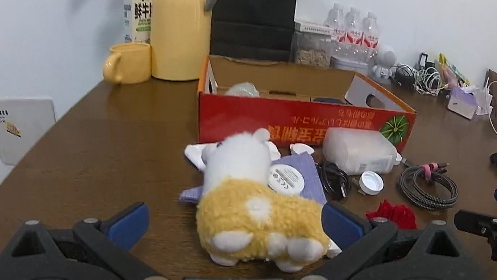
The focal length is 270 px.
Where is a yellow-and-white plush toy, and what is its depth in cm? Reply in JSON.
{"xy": [244, 221], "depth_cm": 17.2}
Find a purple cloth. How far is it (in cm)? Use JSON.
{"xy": [302, 162], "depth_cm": 29.5}
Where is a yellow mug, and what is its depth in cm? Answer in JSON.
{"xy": [127, 64], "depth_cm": 52.7}
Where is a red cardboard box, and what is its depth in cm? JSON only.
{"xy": [301, 102], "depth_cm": 32.5}
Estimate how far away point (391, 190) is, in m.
0.29
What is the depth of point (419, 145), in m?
0.41
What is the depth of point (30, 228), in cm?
7.3
